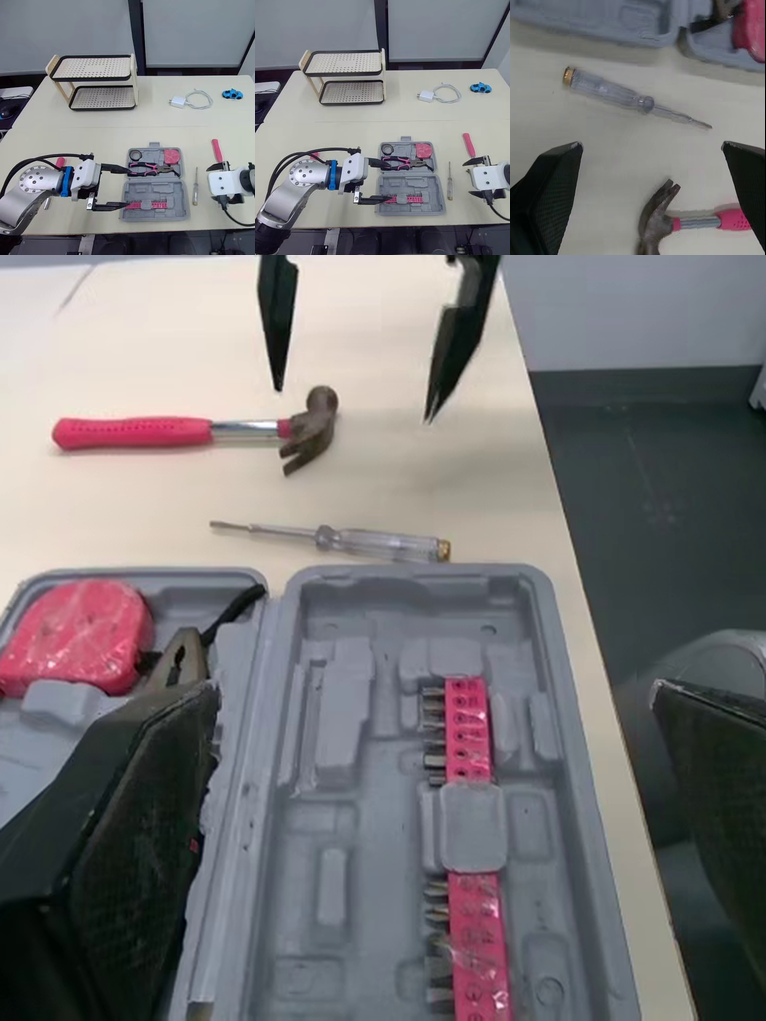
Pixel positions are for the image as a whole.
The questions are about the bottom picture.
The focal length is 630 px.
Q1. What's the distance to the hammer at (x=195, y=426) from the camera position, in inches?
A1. approximately 15.2 inches

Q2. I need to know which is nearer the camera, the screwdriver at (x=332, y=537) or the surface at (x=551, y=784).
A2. the surface at (x=551, y=784)

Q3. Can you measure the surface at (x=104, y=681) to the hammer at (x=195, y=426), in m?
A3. approximately 0.194 meters

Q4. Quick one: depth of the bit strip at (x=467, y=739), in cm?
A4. approximately 23.1 centimeters

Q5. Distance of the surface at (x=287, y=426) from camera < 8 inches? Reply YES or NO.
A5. NO

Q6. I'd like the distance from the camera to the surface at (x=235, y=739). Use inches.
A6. approximately 9.3 inches

